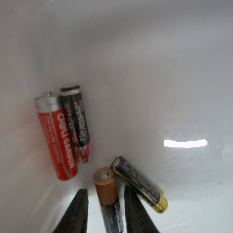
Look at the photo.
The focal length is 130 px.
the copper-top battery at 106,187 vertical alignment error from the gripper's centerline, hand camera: up 20 millimeters
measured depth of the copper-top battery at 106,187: 78 millimeters
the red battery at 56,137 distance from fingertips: 56 millimeters
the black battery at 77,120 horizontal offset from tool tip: left 16 millimeters
